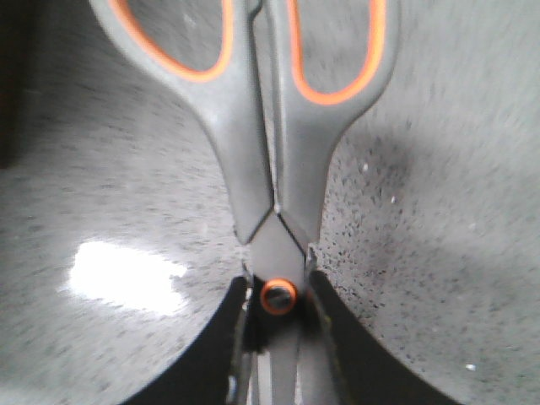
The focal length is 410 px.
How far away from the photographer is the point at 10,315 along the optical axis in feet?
0.72

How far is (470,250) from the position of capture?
9.36 inches

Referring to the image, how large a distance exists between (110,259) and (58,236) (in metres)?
0.03

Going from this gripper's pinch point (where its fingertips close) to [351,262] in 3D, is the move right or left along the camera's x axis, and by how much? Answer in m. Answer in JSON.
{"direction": "right", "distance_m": 0.043}

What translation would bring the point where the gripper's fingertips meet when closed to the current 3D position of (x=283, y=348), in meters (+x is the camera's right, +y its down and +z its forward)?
(0.002, 0.013, 0.002)

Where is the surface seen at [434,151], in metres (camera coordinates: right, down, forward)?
(0.093, -0.024, 0.240)

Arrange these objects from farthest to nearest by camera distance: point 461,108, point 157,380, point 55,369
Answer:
point 461,108
point 55,369
point 157,380

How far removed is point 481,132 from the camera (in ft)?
0.80

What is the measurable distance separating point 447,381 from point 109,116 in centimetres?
23.9

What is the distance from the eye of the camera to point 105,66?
23.0cm

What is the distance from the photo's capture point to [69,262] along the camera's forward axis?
224 mm

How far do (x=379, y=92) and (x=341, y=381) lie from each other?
0.239 feet

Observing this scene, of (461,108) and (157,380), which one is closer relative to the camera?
(157,380)

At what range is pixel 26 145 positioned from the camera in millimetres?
226

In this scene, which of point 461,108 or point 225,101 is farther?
point 461,108

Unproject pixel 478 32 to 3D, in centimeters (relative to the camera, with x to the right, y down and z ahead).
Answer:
(12.1, -9.5, 24.5)

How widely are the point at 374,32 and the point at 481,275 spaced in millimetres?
181

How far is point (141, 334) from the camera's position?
0.737 feet

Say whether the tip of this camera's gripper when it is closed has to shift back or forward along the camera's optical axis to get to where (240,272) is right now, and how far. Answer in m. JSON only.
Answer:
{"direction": "forward", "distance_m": 0.112}

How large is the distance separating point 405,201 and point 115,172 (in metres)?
0.16

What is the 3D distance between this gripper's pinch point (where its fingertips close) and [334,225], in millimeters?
122

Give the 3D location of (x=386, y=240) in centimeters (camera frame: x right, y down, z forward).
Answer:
(6.4, 2.7, 23.5)

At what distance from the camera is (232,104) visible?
103 millimetres

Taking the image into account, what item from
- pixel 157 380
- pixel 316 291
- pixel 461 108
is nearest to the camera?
pixel 157 380

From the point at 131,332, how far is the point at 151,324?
0.037 ft

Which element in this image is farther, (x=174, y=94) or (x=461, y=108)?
(x=461, y=108)

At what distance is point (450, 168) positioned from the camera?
0.24m
